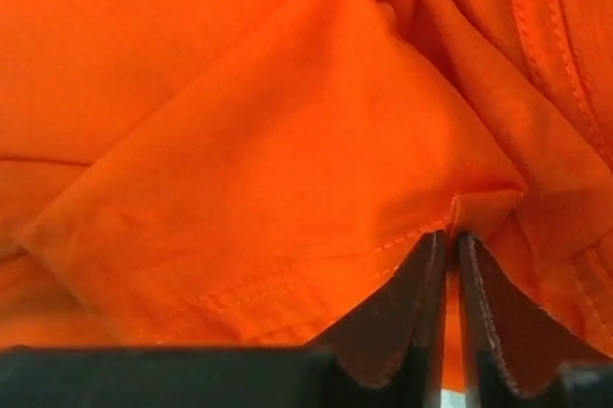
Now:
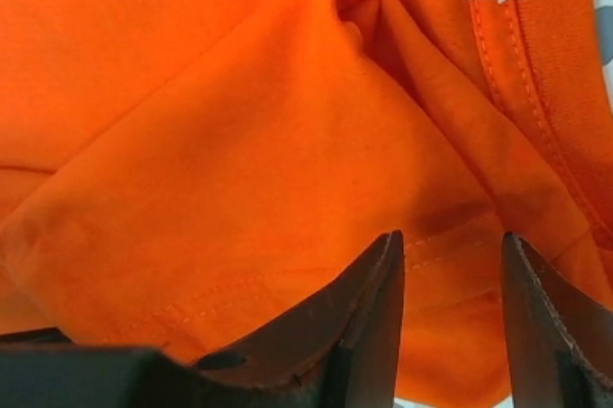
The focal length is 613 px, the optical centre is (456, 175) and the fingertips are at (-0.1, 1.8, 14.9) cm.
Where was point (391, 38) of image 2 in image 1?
[430, 20]
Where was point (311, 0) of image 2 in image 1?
out of view
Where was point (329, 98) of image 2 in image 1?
[365, 82]
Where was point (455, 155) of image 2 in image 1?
[492, 140]
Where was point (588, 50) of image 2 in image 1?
out of view
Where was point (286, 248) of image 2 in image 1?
[320, 235]
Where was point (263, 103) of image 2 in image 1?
[299, 88]
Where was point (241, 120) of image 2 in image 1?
[277, 105]
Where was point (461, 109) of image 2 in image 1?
[501, 93]
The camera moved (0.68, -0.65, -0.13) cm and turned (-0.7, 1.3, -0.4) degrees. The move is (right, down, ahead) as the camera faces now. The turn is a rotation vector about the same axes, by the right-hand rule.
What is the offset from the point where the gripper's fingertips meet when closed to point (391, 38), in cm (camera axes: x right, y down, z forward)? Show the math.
Same point in image 1: (430, 20)
Lens distortion: small
With the camera's turn undone = (430, 20) rotated by (0.7, -1.3, 0.4) degrees = (417, 12)
Shift in x = 417 - 391 = 26 px
Pixels from centre = 417 - 456 = -39 px
Depth = (focal length × move right - pixels from centre × move ahead) / shift = (613 × 0.68 - (-39) × (-0.13)) / 26 = (416.84 - 5.07) / 26 = 411.77 / 26 = 15.8 cm
Right of the camera = (x - centre x) × depth / focal length = (391 - 456) × 15.8 / 613 = -1.7 cm
Down from the camera = (y - centre y) × depth / focal length = (38 - 175) × 15.8 / 613 = -3.5 cm
From the fingertips = (right, down, depth) - fingertips = (-1.7, -3.5, 15.8) - (-0.1, 1.8, 14.9) = (-1.6, -5.3, 0.9) cm
Is that point where the fingertips would close? no
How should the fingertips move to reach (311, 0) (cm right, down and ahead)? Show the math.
Same point in image 1: out of view, so can't triangulate
Depth ≈ 15.1 cm
Right of the camera = (x - centre x) × depth / focal length = (311 - 456) × 15.1 / 613 = -3.6 cm
Down from the camera = (y - centre y) × depth / focal length = (0 - 175) × 15.1 / 613 = -4.3 cm
From the fingertips = (right, down, depth) - fingertips = (-3.6, -4.3, 15.1) - (-0.1, 1.8, 14.9) = (-3.5, -6.1, 0.2) cm
Is that point where the fingertips would close? no
